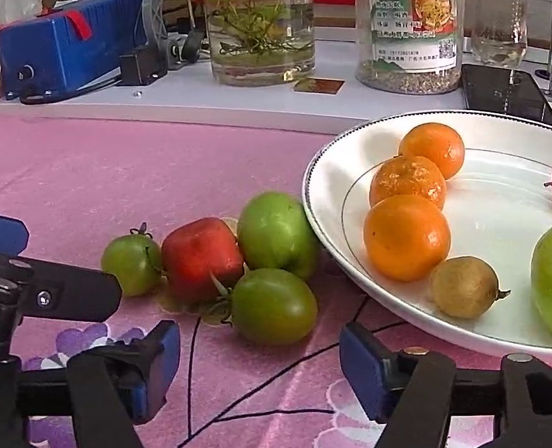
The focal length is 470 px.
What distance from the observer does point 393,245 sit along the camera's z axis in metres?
0.18

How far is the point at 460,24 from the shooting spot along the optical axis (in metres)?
0.34

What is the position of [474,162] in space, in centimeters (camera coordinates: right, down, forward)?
(12.3, -3.7, 27.2)

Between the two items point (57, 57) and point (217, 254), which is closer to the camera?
point (217, 254)

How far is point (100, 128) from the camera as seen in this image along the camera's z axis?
37.6 cm

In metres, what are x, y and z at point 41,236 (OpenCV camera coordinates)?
(-0.134, 0.008, 0.248)

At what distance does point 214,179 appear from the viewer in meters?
0.29

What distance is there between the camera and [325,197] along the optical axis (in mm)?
223

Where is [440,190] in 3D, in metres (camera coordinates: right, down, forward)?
(0.076, -0.015, 0.210)

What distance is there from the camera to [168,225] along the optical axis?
0.824 feet

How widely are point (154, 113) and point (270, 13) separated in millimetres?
127

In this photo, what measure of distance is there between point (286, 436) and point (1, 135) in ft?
1.28

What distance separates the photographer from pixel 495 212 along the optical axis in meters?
0.24

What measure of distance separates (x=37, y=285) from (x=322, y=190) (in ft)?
0.46

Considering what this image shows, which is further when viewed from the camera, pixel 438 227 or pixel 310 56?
pixel 310 56

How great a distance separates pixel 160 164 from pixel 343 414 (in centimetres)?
21.6

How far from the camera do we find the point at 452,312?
0.547 ft

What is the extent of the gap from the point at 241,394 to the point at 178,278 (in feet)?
0.17

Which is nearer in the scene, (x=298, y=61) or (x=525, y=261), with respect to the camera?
(x=525, y=261)

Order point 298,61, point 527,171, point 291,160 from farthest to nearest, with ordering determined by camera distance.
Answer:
point 298,61 → point 291,160 → point 527,171

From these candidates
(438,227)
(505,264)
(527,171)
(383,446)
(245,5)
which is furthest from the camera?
(245,5)

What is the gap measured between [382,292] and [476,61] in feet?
1.24

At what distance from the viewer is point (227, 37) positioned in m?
0.38
